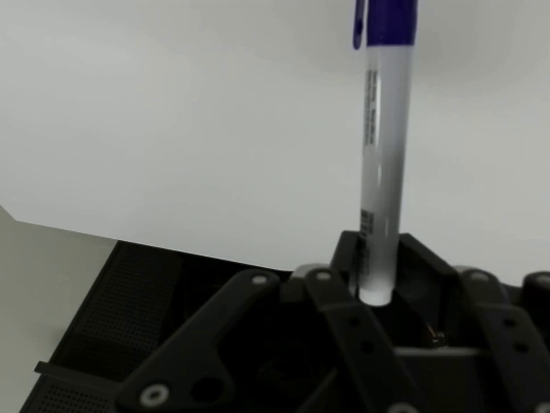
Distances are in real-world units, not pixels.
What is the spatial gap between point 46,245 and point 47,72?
0.852 meters

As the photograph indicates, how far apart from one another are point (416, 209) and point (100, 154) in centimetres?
37.1

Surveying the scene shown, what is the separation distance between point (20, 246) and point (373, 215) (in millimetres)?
1192

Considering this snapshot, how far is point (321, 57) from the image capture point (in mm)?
329

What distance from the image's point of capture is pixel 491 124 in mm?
335

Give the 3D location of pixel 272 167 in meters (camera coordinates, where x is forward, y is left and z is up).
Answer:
(0.453, 0.002, 0.042)

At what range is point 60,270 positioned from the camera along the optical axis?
1.152 m

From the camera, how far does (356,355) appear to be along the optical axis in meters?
0.085

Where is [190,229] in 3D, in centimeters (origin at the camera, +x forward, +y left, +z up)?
(60.9, 12.0, -3.2)

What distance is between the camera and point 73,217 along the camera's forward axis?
67.0 cm

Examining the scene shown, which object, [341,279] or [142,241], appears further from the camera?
[142,241]

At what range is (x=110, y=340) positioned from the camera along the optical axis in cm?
113.4

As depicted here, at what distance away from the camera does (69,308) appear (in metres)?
1.137

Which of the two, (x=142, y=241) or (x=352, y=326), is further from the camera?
(x=142, y=241)

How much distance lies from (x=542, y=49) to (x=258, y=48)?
0.680ft

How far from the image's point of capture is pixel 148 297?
3.948 feet

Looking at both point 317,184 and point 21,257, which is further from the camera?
point 21,257

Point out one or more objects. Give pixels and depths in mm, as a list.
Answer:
- purple-blue cap (392,23): 130 mm
